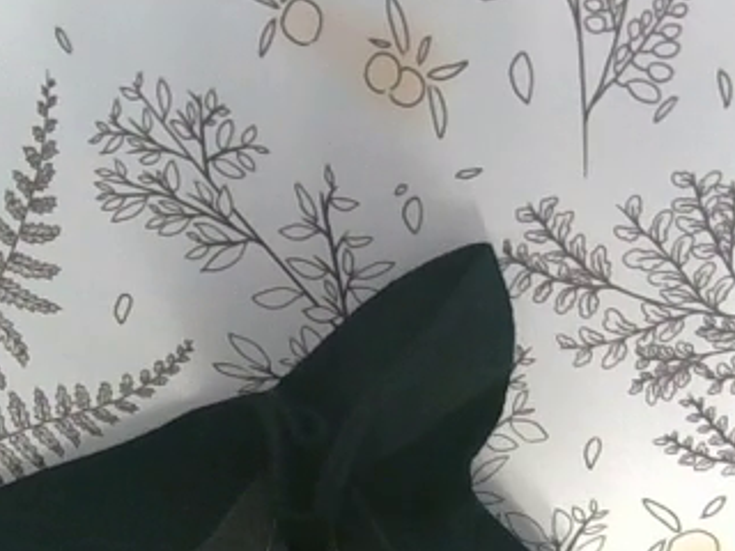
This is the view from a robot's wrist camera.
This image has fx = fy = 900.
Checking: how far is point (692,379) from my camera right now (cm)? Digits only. 14.2
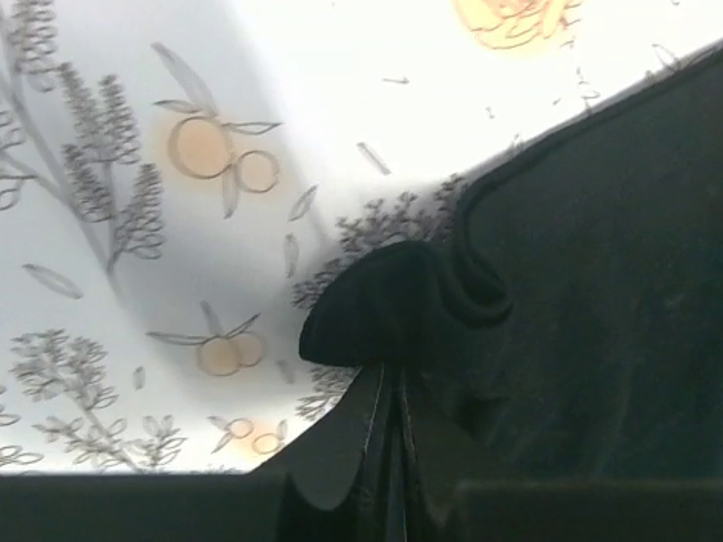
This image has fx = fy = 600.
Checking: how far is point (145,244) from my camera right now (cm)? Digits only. 11.9
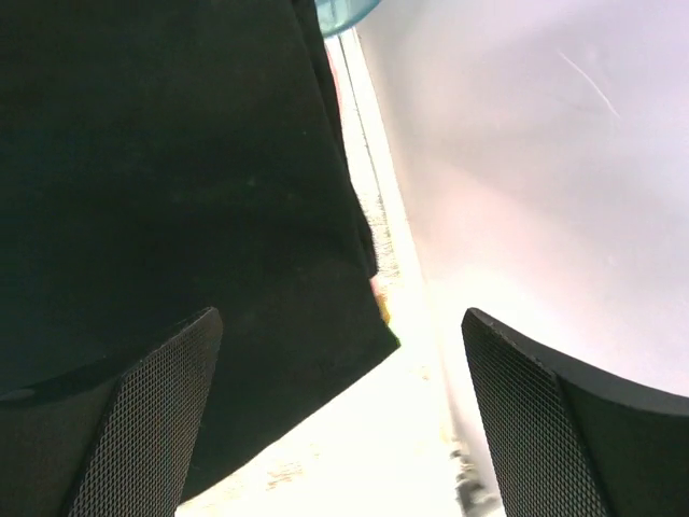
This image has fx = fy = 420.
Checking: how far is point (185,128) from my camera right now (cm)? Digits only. 20.3
